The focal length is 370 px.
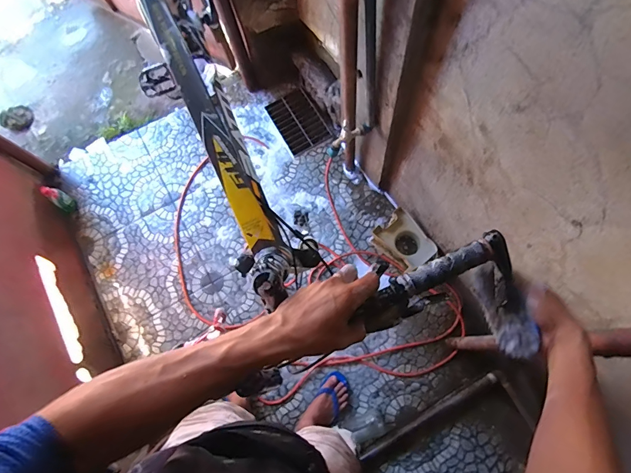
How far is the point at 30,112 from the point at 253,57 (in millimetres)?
1110

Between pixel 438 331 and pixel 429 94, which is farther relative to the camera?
pixel 438 331

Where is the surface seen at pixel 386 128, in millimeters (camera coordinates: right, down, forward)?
(220, -331, 1110)

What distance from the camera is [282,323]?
409 millimetres

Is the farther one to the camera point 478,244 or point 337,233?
point 337,233

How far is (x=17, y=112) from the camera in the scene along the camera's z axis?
5.838 feet

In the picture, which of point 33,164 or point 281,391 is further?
point 33,164

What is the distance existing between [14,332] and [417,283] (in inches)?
42.16

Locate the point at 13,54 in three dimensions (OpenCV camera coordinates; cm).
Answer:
(-151.8, -91.9, 194.0)

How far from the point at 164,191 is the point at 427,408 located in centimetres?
136.9

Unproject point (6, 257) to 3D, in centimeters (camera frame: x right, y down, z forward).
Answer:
(-92.2, 6.4, 115.2)

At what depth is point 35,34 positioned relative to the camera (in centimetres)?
202.7

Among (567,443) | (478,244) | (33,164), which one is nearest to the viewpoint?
(567,443)

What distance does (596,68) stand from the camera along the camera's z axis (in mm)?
494

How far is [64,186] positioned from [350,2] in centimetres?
146.9

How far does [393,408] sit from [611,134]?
43.55 inches

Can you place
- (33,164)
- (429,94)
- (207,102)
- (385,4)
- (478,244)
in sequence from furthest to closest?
(33,164) → (429,94) → (385,4) → (207,102) → (478,244)

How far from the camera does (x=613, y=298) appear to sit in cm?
66.6

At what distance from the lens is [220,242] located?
5.036ft

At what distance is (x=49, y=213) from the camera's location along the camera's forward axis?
4.999ft

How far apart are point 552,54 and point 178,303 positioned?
141.0cm

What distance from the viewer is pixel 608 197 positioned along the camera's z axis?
1.895 feet

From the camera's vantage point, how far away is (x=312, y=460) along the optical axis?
0.507 metres
